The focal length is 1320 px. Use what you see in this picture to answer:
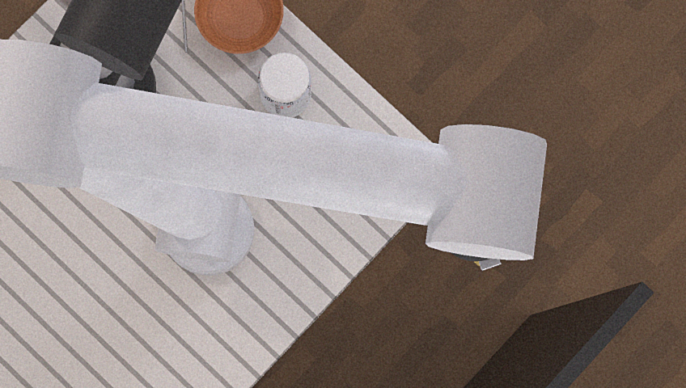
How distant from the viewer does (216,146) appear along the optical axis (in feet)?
3.627

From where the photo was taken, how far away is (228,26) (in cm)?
188.8

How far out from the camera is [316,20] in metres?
2.544

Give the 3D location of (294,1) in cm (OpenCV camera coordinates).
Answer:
(-9.3, -37.2, 254.9)

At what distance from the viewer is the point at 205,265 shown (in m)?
1.809

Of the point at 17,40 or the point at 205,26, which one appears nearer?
the point at 17,40

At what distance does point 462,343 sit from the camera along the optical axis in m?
2.465

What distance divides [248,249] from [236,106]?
0.684ft

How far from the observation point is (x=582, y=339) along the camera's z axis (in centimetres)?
168.4

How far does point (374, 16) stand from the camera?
2549 millimetres

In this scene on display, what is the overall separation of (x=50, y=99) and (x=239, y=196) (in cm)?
61.7

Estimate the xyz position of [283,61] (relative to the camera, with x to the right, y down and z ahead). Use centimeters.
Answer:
(-8.0, -17.8, 177.3)

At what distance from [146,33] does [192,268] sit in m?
0.573

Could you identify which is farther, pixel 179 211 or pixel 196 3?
pixel 196 3

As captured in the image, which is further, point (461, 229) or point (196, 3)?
point (196, 3)

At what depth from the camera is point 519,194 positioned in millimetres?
1147

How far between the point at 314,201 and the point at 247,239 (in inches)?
26.90

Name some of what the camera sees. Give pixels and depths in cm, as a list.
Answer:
- hex key (184, 26): 188.7 cm
